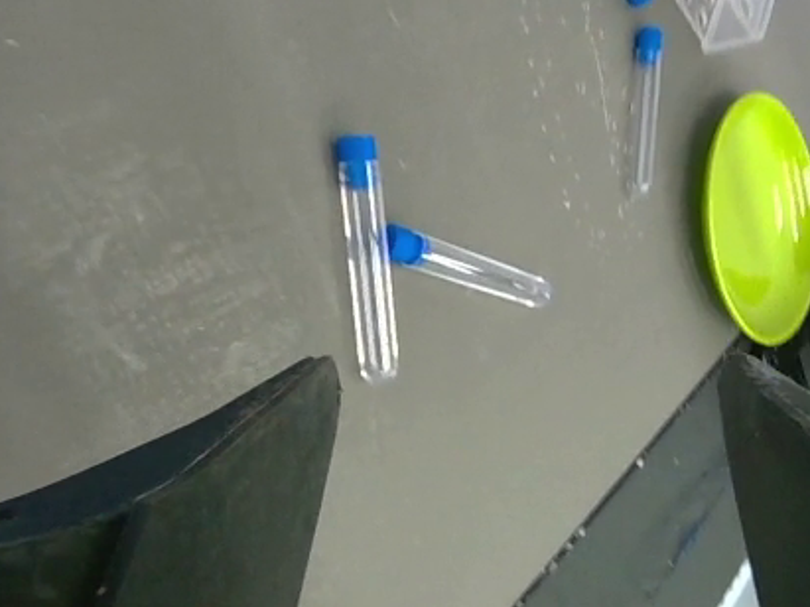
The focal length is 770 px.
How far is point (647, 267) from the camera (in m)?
0.40
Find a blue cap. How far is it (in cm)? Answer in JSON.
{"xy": [406, 245], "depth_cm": 26.9}
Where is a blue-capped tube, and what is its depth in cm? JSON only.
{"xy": [355, 148], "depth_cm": 25.5}
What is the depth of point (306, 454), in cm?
12.9
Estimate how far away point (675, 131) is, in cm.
42.2
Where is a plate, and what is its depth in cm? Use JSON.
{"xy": [761, 205], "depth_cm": 48.8}
